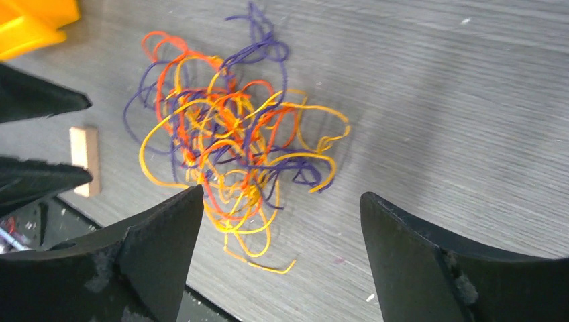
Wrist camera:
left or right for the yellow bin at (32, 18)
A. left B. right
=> A. left
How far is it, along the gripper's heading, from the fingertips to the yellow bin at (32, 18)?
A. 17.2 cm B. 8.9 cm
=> A. 17.2 cm
